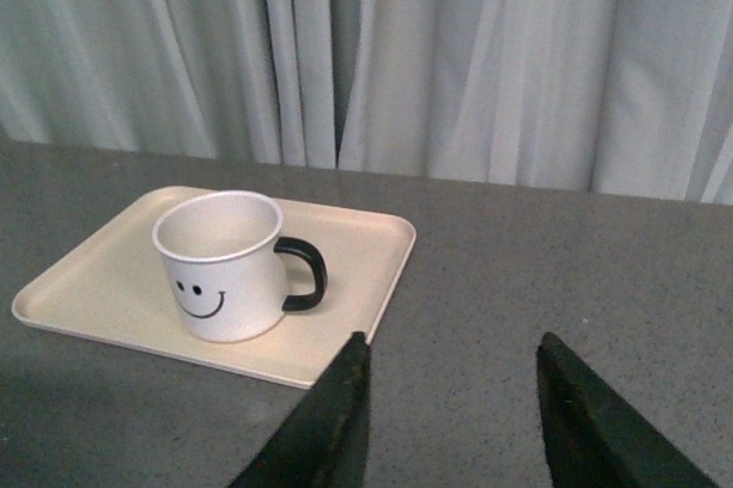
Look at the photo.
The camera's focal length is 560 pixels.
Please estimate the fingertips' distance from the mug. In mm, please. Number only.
398
